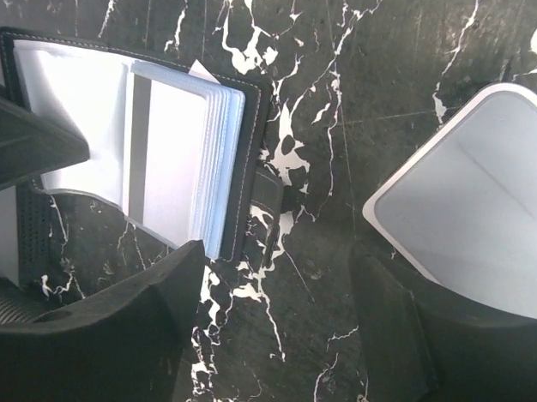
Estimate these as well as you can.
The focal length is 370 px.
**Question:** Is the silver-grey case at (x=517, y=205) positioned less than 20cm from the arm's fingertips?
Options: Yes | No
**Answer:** Yes

